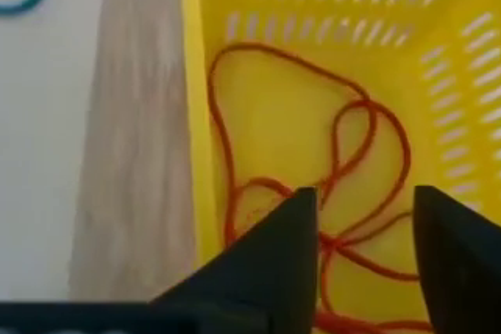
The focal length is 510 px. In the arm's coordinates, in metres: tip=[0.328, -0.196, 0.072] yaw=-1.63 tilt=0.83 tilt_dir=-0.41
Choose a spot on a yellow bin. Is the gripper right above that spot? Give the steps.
Yellow bin: pixel (395, 8)
Where the gripper would land: (280, 261)
Offset right in the image ~ 0.031 m
Offset up in the image ~ 0.087 m
Image right, in the arm's axes = (cos(yaw), sin(yaw)) = (cos(-1.63), sin(-1.63)) = (-0.059, -0.998)
Image up, in the arm's axes = (-sin(yaw), cos(yaw)) = (0.998, -0.059)
Move = offset right * image right + offset up * image up = 0.031 * (-0.059, -0.998) + 0.087 * (0.998, -0.059) = (0.085, -0.036) m
New position = tip + move = (0.328, -0.196) + (0.085, -0.036) = (0.413, -0.232) m
Length of the move = sqrt(0.085**2 + (-0.036)**2) = 0.092 m
Lined up (within 0.02 m)? 0.092 >= 0.02, so no
